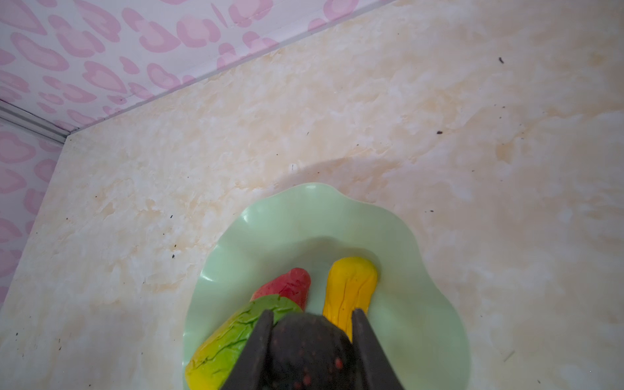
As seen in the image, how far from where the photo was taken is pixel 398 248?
163 millimetres

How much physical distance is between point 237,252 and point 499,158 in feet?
0.878

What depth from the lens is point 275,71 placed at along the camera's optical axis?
359mm

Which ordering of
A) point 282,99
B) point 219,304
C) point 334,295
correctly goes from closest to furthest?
point 334,295
point 219,304
point 282,99

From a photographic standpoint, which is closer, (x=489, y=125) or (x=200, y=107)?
(x=489, y=125)

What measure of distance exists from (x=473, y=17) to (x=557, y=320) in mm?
301

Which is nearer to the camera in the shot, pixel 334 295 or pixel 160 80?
pixel 334 295

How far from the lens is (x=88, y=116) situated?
0.557 m

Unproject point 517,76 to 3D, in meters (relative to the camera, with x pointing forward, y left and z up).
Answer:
(0.229, -0.209, 0.113)

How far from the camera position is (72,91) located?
1.598ft

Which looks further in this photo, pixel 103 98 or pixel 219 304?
pixel 103 98

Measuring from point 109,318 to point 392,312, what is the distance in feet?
1.319

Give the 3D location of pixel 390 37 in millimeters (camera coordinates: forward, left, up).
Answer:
(300, -104, 197)

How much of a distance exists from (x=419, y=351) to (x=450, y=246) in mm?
92

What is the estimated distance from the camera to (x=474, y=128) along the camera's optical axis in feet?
0.750

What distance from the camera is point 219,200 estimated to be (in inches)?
12.55

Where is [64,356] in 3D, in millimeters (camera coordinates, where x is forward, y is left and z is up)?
(336, 383, -232)

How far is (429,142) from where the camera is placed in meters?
0.240

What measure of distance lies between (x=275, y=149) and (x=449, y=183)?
212 millimetres

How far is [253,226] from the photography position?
222 mm

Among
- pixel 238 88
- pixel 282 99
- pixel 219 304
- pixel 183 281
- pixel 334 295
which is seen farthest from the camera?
pixel 238 88

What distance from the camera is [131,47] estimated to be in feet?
1.333

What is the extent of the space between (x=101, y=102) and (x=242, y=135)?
0.446 meters
